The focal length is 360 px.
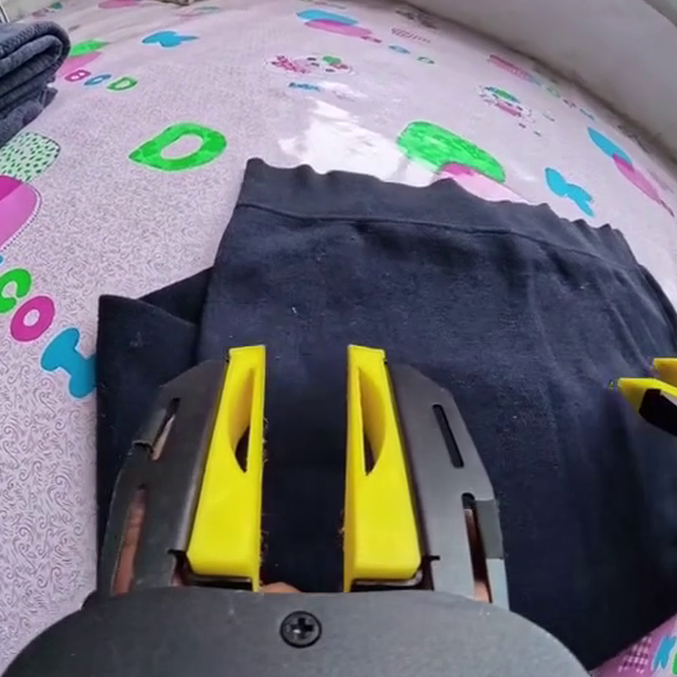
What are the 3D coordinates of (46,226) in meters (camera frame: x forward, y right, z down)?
(0.228, -0.239, -0.098)

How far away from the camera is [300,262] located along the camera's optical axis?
0.239 meters

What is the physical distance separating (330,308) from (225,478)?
0.531ft

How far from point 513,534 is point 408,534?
0.512 feet

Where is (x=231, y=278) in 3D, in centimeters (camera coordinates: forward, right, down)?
(21.4, -6.6, -3.7)

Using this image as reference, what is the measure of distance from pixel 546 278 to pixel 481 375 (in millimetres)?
136

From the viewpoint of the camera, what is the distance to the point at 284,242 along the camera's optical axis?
0.798ft

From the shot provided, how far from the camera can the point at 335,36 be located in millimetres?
551

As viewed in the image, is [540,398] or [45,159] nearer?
[540,398]

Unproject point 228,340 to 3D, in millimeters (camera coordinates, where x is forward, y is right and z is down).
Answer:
(188, -59, 1)

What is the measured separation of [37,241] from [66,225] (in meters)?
0.028

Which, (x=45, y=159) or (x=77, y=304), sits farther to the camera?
(x=45, y=159)

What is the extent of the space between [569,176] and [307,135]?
0.391 m

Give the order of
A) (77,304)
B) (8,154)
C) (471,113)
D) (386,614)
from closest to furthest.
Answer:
(386,614)
(77,304)
(8,154)
(471,113)

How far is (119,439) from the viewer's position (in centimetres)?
14.8

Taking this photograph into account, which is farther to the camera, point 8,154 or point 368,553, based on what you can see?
point 8,154

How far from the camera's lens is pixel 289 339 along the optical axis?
0.669 feet

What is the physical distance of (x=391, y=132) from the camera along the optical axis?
0.376 metres

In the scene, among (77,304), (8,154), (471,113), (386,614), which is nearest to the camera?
(386,614)

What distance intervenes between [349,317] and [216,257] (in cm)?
9.6

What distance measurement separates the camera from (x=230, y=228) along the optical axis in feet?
0.776

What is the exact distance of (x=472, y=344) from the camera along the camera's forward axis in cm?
23.5

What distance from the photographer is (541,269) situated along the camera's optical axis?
28.8 centimetres
